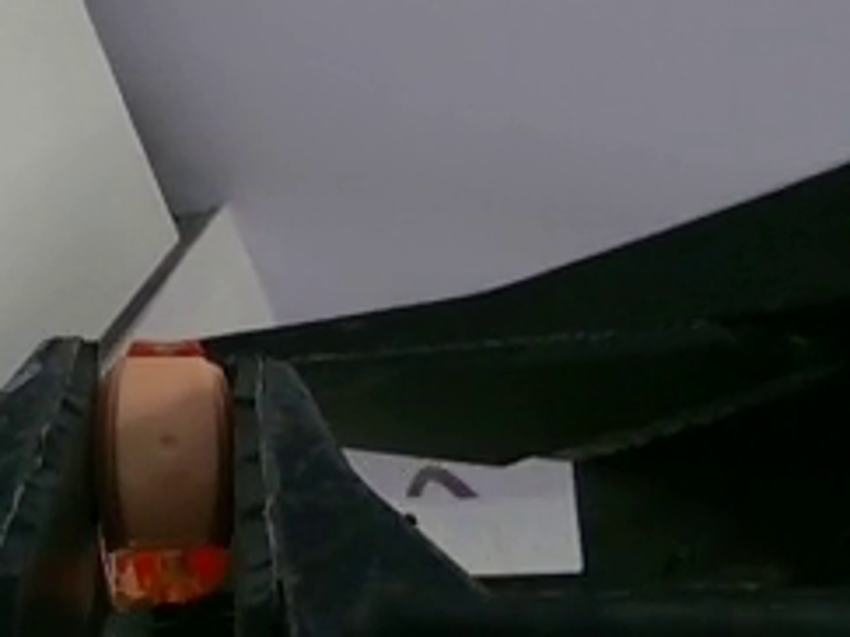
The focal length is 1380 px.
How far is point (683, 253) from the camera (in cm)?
15.3
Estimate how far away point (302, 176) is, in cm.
81.9
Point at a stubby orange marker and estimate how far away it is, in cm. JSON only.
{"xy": [166, 400], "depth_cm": 13.3}
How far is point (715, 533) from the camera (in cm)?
18.1
